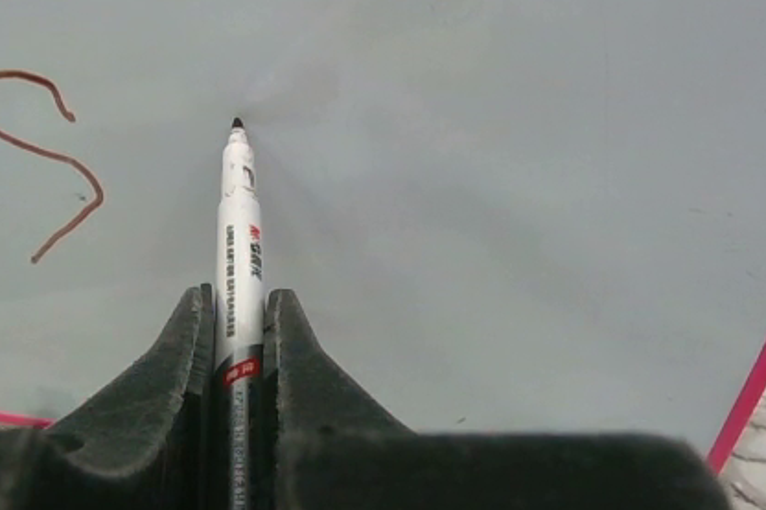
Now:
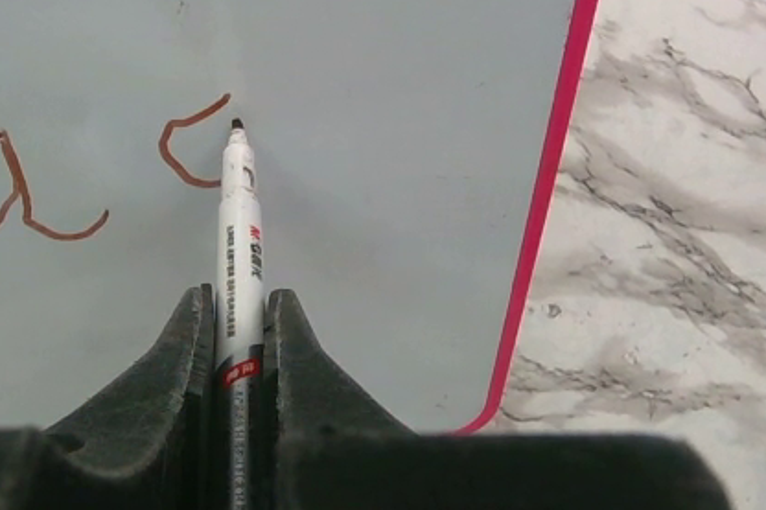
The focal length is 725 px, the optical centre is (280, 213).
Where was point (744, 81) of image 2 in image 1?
out of view
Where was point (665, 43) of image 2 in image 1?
out of view
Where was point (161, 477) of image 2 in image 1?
on the gripper
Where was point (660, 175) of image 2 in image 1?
out of view
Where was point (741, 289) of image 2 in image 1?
out of view
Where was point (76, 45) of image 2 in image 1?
out of view
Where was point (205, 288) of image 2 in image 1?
on the gripper
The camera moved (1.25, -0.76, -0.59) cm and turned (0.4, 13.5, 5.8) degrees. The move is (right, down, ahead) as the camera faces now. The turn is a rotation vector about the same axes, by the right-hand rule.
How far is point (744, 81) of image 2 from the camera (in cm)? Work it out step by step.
In image 1: out of view, so can't triangulate
Depth ≈ 42.9 cm
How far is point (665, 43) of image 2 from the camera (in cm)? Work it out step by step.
In image 1: out of view, so can't triangulate
Depth ≈ 44.5 cm
